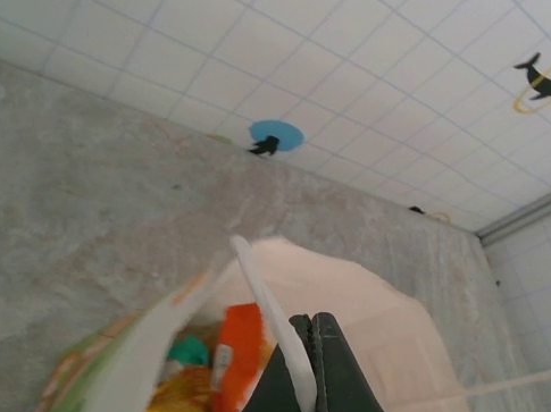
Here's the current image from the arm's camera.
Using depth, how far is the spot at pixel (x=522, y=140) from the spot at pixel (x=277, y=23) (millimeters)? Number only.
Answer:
497
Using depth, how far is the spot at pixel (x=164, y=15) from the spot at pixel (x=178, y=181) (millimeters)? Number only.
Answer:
188
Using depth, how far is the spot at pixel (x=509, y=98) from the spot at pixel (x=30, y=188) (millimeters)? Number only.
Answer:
638
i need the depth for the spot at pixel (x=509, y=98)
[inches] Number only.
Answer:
25.3
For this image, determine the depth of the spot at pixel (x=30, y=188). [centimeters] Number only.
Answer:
43.4
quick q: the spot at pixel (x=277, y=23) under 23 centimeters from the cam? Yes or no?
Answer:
No.
